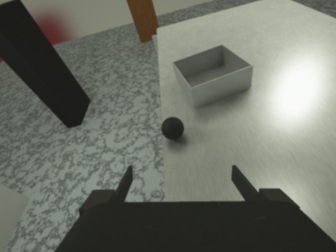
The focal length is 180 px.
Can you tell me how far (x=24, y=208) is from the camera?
1496mm

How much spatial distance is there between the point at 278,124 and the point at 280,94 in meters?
0.11

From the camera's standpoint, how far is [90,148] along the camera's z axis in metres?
1.79

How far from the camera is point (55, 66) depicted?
186.8 centimetres

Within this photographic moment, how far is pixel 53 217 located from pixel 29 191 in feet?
1.38

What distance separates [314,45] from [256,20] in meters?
0.33

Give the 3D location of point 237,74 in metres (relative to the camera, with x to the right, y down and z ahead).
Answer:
(0.188, -0.140, 0.478)

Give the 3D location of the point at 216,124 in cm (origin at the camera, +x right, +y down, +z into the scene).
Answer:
(12.6, -0.3, 45.7)

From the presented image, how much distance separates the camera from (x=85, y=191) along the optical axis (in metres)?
1.47

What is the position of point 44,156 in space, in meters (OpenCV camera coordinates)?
(-1.239, 0.306, 1.873)

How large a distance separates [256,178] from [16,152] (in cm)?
248.0

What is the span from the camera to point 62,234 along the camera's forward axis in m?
1.27

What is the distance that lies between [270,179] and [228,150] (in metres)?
0.10

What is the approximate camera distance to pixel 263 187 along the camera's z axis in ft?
1.08

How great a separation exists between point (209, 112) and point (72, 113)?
73.41 inches

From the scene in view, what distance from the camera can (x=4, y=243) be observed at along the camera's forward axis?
1314 millimetres

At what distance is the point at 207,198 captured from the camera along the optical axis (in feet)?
1.12

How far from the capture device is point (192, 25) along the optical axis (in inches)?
38.19
